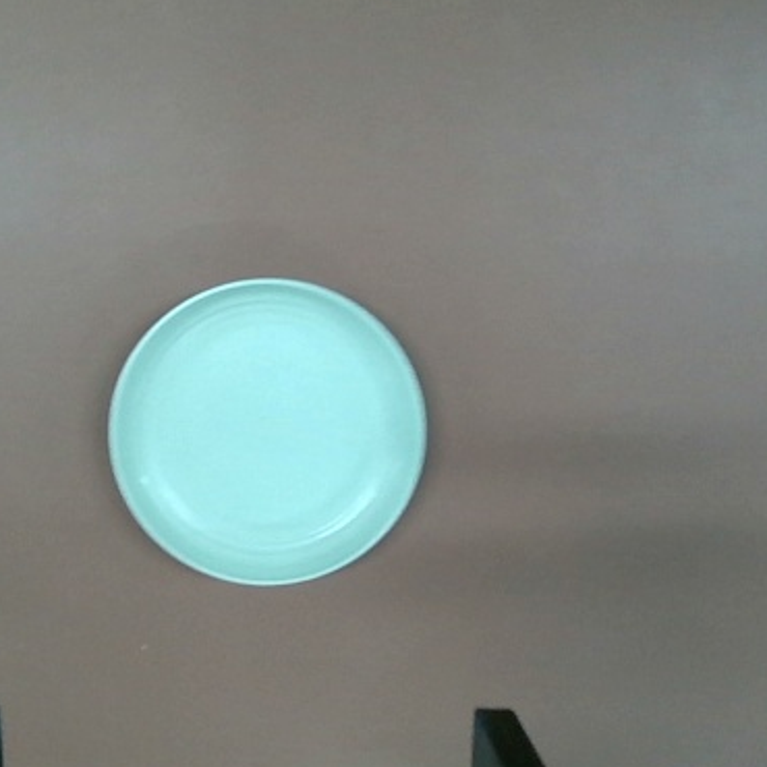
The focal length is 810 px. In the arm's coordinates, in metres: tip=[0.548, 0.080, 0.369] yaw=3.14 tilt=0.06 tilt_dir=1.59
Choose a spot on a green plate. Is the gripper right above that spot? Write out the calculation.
Green plate: at (268, 432)
Going straight down, the gripper lands at: (274, 425)
Gap right in the picture ≈ -0.004 m
Gap up in the picture ≈ -0.005 m
Picture right, in the arm's axes = (cos(yaw), sin(yaw)) = (cos(3.14), sin(3.14)) = (-1.000, 0.002)
Picture up, in the arm's axes = (-sin(yaw), cos(yaw)) = (-0.002, -1.000)
Move = gap right × picture right + gap up × picture up = -0.004 × (-1.000, 0.002) + (-0.005) × (-0.002, -1.000) = (0.004, 0.005) m
Goal = tip + move = (0.548, 0.080) + (0.004, 0.005) = (0.552, 0.085) m
Length of the move = √(0.004² + 0.005²) = 0.006 m
Lined up (within 0.02 m)? 0.006 < 0.02, so yes
